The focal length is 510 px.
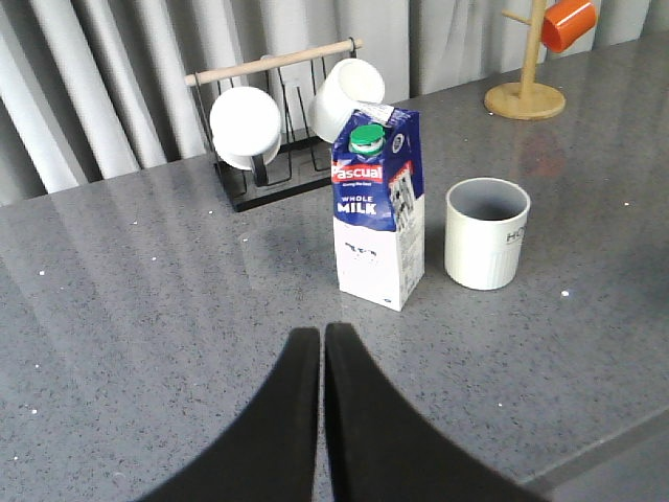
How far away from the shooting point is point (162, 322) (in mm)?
560

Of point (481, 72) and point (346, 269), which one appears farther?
point (481, 72)

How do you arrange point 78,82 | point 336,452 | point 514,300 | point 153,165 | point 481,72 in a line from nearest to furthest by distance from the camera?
point 336,452 < point 514,300 < point 78,82 < point 153,165 < point 481,72

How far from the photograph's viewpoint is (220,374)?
49.7cm

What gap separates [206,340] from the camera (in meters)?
0.535

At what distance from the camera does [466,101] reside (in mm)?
907

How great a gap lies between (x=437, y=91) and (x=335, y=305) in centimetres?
55.2

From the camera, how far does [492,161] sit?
0.751m

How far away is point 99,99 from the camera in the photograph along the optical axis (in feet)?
2.424

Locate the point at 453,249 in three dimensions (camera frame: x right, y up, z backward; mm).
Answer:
(126, -23, -548)

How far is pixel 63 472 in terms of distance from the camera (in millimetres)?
436

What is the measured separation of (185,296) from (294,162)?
11.58 inches

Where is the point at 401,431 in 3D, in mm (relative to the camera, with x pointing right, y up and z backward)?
(9, -28, -72)

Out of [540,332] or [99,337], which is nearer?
[540,332]

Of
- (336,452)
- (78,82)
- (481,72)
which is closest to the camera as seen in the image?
(336,452)

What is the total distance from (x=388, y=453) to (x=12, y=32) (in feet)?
2.554

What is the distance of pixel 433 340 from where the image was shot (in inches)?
20.21

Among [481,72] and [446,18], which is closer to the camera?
[446,18]

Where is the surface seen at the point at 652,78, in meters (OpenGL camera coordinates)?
(0.545, 0.255, -0.886)

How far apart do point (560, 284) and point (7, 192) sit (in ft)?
2.523

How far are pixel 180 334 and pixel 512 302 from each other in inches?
13.81

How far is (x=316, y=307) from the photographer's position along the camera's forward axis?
1.842ft

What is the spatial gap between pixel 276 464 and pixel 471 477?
24 millimetres
